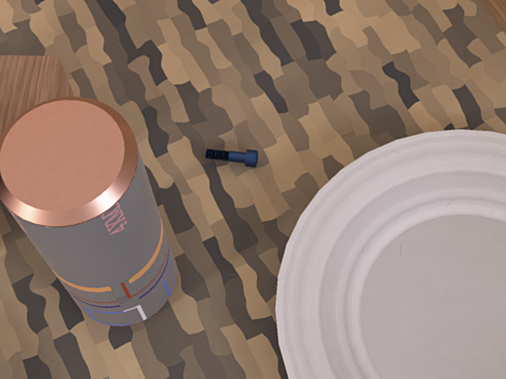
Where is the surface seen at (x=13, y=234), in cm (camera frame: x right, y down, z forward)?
(-12.4, 2.3, 43.2)

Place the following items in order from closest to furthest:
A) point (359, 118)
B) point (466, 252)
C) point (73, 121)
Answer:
point (73, 121) → point (466, 252) → point (359, 118)

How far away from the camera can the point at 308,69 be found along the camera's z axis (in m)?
0.470

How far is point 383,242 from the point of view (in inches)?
16.50

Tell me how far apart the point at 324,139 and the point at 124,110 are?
0.111 meters

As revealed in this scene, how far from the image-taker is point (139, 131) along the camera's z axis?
0.456 metres

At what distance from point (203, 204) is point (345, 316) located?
95 mm

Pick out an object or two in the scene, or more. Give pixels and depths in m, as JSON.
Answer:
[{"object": "can", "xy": [88, 207], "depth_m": 0.291}]

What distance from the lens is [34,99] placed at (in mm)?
406

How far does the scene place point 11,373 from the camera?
401mm

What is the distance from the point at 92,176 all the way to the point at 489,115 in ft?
0.809

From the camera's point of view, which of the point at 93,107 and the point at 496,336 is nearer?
the point at 93,107

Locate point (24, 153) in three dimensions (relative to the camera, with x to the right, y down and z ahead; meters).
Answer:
(-0.082, -0.013, 0.300)

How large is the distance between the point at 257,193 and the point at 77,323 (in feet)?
0.368

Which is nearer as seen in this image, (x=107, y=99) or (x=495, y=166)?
(x=495, y=166)

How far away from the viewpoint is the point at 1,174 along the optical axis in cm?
29.6

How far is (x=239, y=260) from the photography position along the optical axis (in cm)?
42.3

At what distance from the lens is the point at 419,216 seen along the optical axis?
0.424 metres
